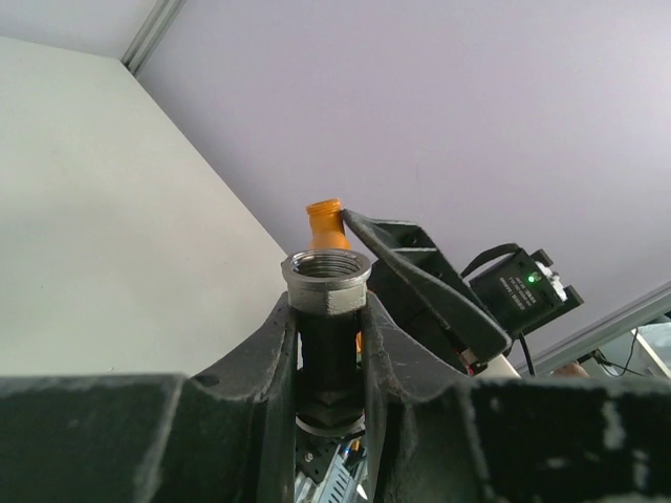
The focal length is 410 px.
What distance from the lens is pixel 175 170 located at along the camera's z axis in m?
0.729

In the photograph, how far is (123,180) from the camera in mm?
616

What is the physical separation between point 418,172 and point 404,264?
567 mm

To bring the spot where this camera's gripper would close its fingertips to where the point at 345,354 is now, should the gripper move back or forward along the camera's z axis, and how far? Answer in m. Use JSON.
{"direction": "back", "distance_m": 0.029}

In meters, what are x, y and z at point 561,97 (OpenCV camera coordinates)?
(0.369, -0.256, 0.669)

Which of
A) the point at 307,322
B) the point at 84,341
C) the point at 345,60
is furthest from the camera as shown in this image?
the point at 345,60

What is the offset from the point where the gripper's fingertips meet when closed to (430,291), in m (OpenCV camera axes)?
(0.056, 0.005, 0.091)

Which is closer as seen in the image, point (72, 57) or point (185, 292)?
point (185, 292)

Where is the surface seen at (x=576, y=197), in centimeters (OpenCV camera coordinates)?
(41.3, -9.5, 70.3)

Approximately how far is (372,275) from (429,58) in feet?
1.848

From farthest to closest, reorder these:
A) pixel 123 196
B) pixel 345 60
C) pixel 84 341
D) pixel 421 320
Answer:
pixel 345 60
pixel 123 196
pixel 84 341
pixel 421 320

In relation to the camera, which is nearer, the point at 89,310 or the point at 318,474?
the point at 89,310

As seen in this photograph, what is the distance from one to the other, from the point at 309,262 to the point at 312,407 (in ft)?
0.144

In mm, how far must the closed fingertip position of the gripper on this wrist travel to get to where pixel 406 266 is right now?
97

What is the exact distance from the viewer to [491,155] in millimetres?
724

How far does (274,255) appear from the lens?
79.9 cm

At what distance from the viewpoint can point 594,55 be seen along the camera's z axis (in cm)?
64.0

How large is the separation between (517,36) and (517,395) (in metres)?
0.781

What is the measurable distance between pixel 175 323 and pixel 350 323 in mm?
466

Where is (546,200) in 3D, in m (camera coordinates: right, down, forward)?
(0.369, -0.091, 0.718)

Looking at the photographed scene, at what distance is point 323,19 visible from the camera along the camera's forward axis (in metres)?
0.743

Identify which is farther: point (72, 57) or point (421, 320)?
point (72, 57)

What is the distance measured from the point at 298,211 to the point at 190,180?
0.733ft

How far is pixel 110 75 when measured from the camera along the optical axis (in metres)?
0.762

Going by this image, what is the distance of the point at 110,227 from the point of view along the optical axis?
0.542 m

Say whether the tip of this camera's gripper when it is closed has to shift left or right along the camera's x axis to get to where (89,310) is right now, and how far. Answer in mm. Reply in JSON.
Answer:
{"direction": "left", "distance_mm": 275}

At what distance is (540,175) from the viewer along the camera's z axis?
71.0 cm
